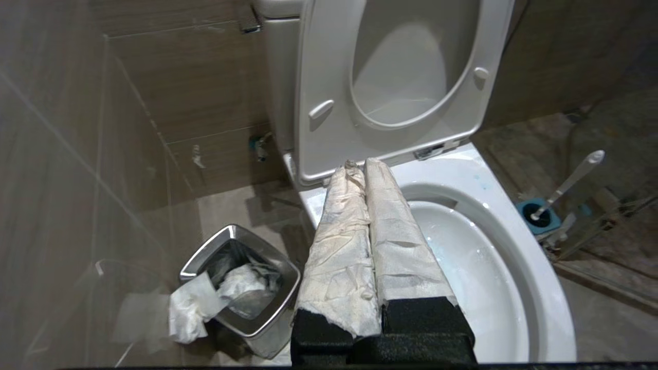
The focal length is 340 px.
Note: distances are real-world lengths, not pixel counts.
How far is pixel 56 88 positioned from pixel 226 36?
38.8 cm

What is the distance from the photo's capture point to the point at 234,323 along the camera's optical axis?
612 millimetres

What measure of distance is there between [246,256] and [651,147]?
34.60 inches

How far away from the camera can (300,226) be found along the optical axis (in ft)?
3.562

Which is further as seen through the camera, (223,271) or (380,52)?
(223,271)

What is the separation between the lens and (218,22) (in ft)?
2.181

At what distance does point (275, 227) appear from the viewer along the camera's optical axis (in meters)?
1.069

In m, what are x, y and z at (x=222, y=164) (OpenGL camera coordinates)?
(-0.332, 0.087, -1.024)

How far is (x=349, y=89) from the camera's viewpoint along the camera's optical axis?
0.494 metres

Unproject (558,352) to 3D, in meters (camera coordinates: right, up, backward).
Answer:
(0.347, -0.243, -0.500)

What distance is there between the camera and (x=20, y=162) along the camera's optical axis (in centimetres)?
29.5

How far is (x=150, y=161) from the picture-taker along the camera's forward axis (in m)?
0.711

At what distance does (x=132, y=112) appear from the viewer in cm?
66.5

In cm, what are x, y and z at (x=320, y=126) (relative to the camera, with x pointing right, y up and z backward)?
(-1.6, 10.5, -52.9)

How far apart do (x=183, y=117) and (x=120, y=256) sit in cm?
47.1

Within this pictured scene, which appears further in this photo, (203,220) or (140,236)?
(203,220)

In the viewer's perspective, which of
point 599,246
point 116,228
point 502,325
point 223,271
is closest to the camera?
point 116,228

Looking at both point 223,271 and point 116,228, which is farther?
point 223,271

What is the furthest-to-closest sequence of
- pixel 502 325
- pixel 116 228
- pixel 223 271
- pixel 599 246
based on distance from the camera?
pixel 599 246 > pixel 223 271 > pixel 502 325 > pixel 116 228

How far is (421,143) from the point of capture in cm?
65.0

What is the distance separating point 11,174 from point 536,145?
4.267ft

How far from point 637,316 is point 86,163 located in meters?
1.317

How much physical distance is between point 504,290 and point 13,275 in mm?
693
